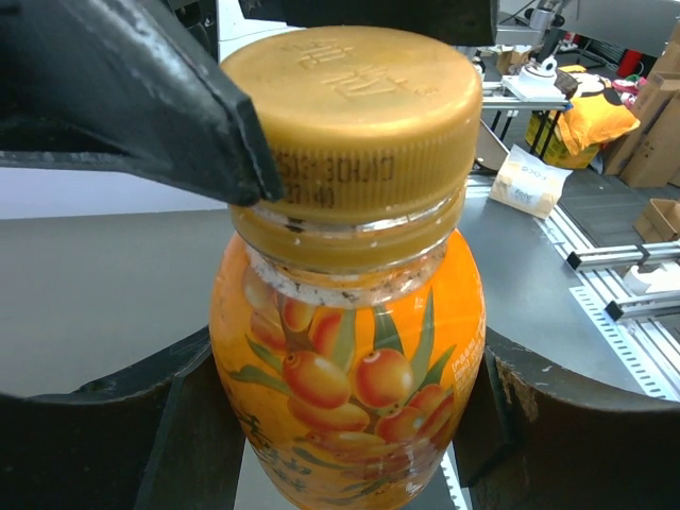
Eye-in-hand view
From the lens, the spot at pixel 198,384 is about 9 cm away.
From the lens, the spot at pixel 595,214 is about 237 cm away.
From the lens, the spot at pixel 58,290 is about 65 cm away.
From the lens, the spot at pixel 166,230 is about 77 cm away.
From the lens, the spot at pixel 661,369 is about 66 cm away.
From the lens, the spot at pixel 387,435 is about 8 cm away.
